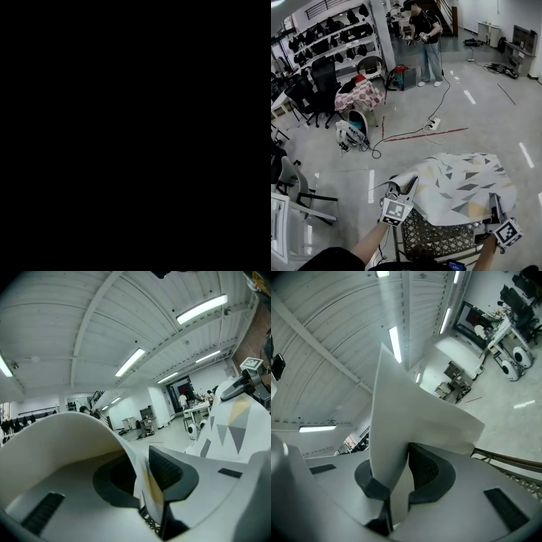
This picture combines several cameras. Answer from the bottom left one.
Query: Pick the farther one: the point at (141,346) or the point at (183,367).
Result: point at (183,367)
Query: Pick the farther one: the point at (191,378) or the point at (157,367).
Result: point at (191,378)
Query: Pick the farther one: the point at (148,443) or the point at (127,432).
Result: point at (127,432)
